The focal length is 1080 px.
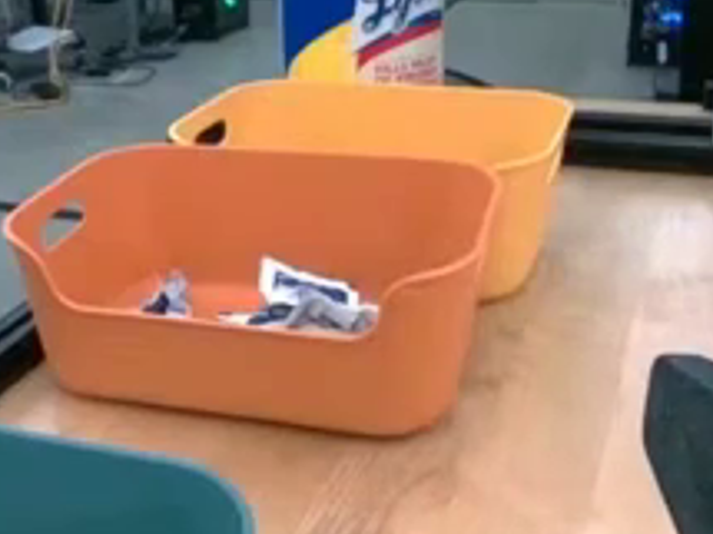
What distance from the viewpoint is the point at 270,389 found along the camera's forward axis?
17.02 inches

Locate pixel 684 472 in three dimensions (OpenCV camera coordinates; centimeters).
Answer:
(3.0, 1.9, 10.7)

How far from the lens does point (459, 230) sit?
1.735ft

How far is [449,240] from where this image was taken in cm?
53.4

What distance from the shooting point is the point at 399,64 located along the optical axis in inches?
26.09

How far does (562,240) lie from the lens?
2.036 feet

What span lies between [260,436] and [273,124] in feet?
0.760

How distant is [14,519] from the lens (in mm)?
300

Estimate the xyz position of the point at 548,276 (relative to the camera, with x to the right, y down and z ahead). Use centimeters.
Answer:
(9.5, 0.4, 57.6)

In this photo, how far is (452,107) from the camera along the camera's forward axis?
603 mm

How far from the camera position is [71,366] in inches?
17.64

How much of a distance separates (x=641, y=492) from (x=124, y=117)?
3133 millimetres

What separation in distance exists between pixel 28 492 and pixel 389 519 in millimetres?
141

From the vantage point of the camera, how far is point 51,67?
11.789 ft

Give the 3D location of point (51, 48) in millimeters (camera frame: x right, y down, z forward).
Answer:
(-1064, -761, 3593)
